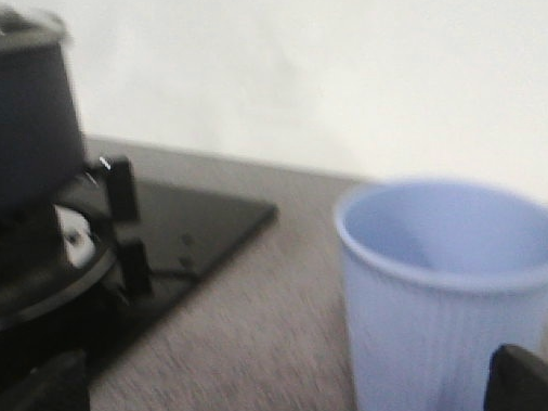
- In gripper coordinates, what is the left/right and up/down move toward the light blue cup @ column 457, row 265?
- Move 3.0 inches to the right and 0.9 inches down.
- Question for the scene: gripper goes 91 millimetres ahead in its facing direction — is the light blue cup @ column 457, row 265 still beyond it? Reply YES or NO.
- YES
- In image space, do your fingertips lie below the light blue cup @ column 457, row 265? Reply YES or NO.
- YES.
